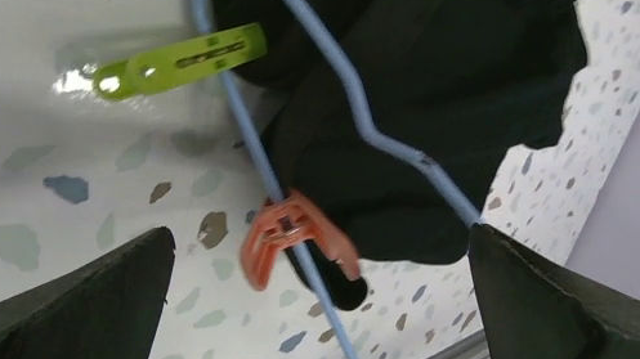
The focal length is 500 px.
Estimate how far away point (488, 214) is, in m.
0.40
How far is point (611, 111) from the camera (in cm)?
49.7
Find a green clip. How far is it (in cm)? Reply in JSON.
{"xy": [162, 68], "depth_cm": 15.0}
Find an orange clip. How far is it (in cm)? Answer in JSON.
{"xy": [285, 223], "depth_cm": 18.9}
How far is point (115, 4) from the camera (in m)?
0.15
